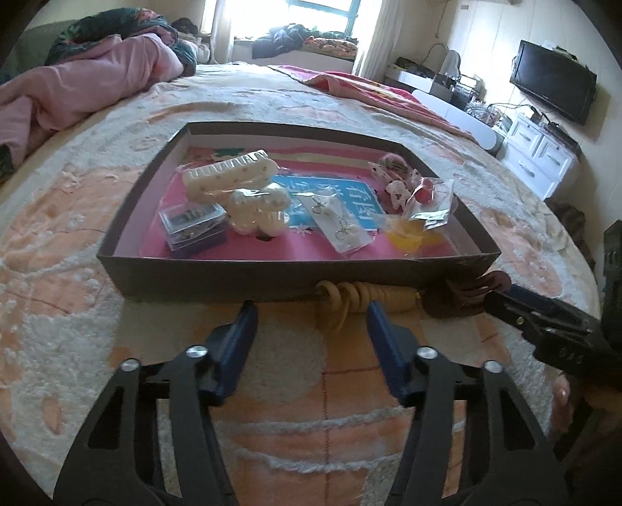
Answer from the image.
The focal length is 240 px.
(1) How far does the fuzzy peach-and-cream bedspread at x=272, y=389 lie from the point of view of this shot?
Solution: 0.103 m
(2) How far does the pink floor at x=295, y=245 lie from the point of view of this shot?
Solution: 0.177 m
(3) How far does the yellow spiral coil at x=373, y=294 lie from the point of view of this shot?
Solution: 0.132 m
(4) How far does the surface at x=203, y=83 lie from the point of view of this shot?
Solution: 0.614 m
(5) How far does the surface at x=234, y=271 lie from the point of view of this shot?
Solution: 0.112 m
